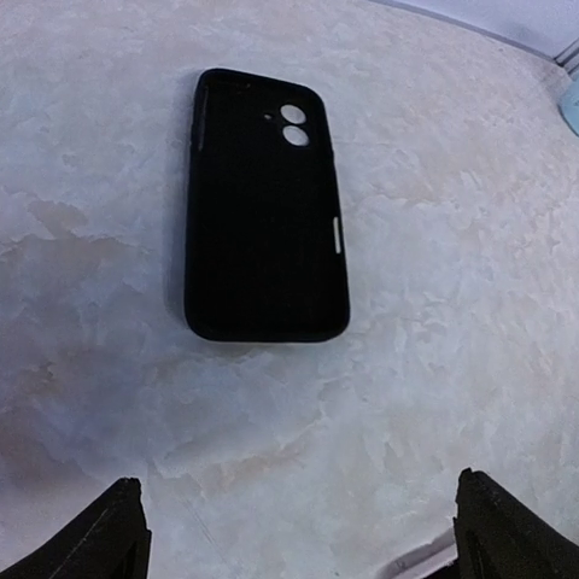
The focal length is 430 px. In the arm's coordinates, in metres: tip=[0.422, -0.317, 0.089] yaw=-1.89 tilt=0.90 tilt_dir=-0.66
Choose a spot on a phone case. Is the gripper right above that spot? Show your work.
Phone case: at (265, 276)
Going straight down, the gripper lands at: (226, 480)
Error right in the picture: about 0.015 m
Error up in the picture: about 0.089 m
Picture right, in the arm's axes = (cos(yaw), sin(yaw)) = (cos(-1.89), sin(-1.89)) = (-0.314, -0.949)
Picture up, in the arm's axes = (-sin(yaw), cos(yaw)) = (0.949, -0.314)
Move = error right * picture right + error up * picture up = 0.015 * (-0.314, -0.949) + 0.089 * (0.949, -0.314) = (0.080, -0.042) m
Target = tip + move = (0.422, -0.317) + (0.080, -0.042) = (0.502, -0.359) m
Distance to move = sqrt(0.080^2 + (-0.042)^2) = 0.090 m
Lined up (within 0.02 m)? 0.090 >= 0.02, so no
